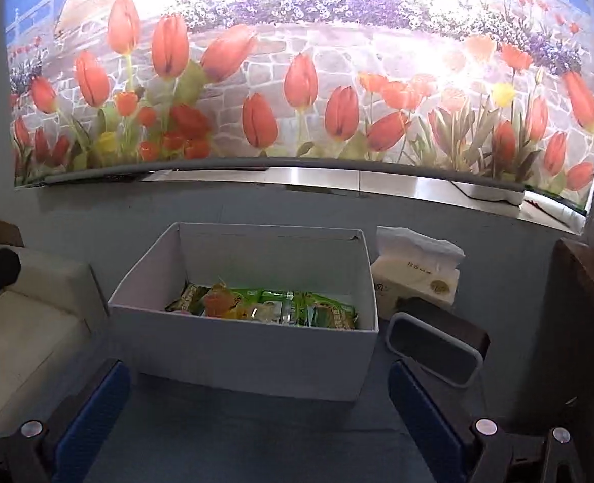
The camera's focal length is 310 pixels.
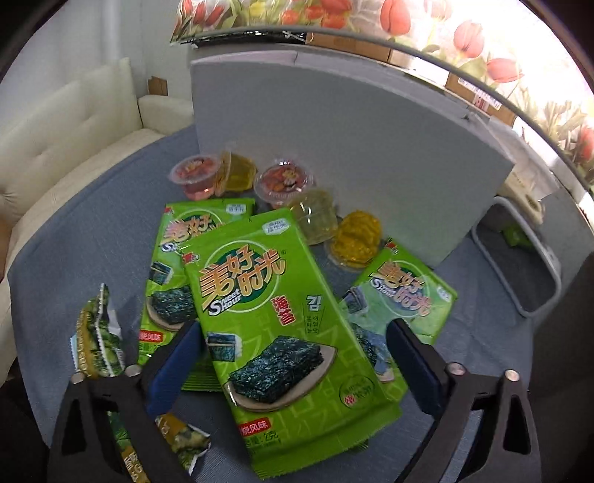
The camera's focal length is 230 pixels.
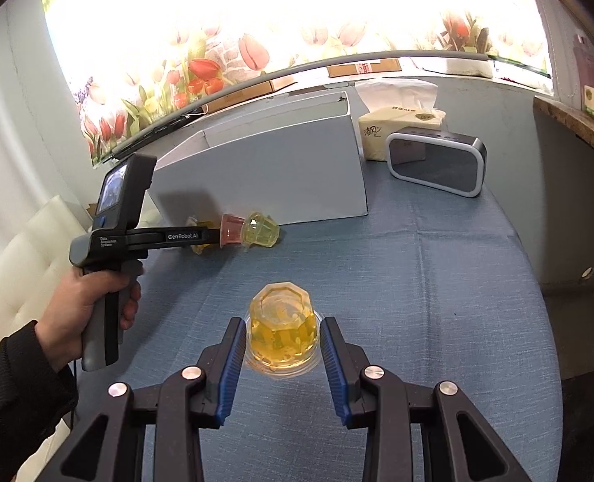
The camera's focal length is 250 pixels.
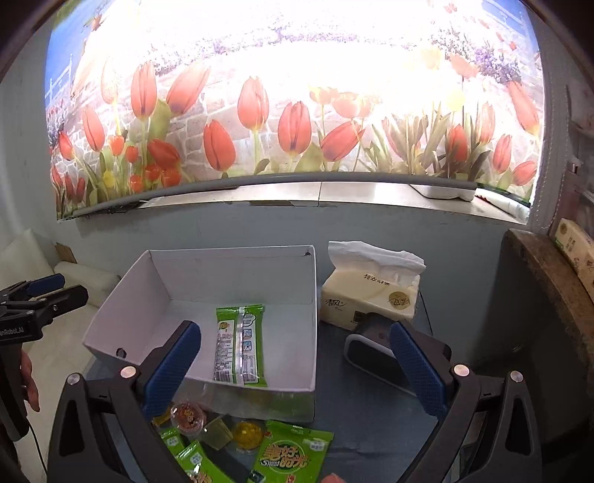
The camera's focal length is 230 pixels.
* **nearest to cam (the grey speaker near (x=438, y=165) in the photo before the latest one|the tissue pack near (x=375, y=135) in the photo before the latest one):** the grey speaker
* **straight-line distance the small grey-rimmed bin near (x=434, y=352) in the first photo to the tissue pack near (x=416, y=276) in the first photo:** 11 cm
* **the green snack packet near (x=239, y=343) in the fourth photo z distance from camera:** 31 cm
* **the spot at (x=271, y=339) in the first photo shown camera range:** 29 cm
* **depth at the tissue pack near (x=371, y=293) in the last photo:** 29 cm
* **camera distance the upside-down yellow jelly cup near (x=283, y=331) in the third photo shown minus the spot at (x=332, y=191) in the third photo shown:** -17 cm
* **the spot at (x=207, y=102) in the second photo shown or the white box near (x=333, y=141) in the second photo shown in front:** the white box near (x=333, y=141) in the second photo shown
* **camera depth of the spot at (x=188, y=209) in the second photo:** 16 cm
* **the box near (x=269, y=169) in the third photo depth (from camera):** 27 cm
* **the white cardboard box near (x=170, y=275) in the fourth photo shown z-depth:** 37 cm
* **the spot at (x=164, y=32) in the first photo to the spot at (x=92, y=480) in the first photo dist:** 69 cm
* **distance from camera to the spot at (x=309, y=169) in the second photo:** 18 cm
